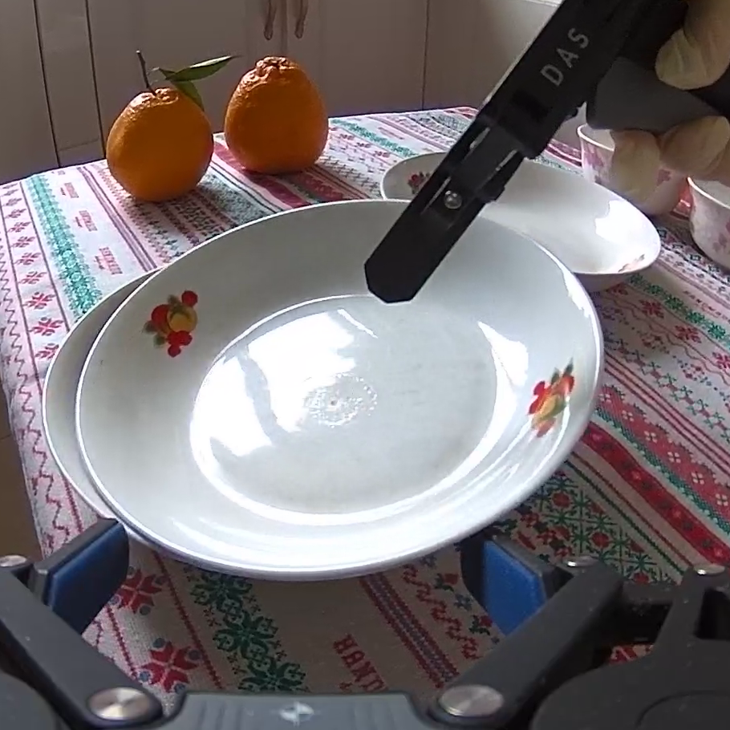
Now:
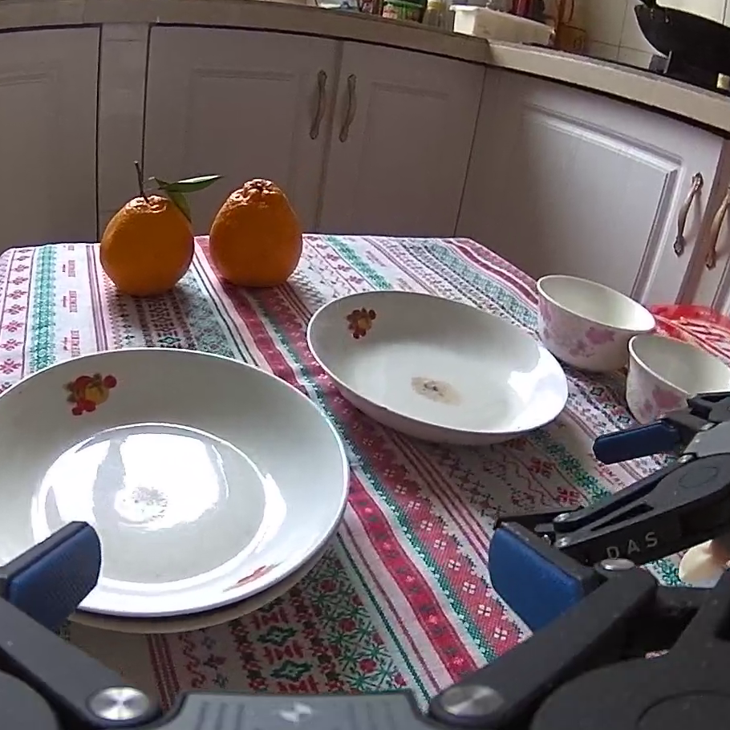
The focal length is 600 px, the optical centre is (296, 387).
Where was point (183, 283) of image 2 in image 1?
[205, 181]
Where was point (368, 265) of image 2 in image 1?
[387, 139]
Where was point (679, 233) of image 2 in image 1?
hidden
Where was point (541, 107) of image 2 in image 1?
out of view
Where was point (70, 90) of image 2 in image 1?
[8, 30]
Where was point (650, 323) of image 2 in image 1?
hidden
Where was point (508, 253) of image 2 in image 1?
hidden
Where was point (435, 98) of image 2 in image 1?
out of view
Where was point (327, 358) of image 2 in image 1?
hidden
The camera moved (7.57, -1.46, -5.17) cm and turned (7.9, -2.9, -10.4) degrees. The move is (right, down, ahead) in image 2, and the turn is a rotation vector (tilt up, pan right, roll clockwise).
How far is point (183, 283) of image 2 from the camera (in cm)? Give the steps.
Same point in image 1: (205, 181)
Lens distortion: too large to triangulate
Depth by eye ~ 51.6 cm
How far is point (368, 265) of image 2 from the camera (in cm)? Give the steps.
Same point in image 1: (387, 139)
Lens distortion: too large to triangulate
Depth by eye ~ 60.9 cm
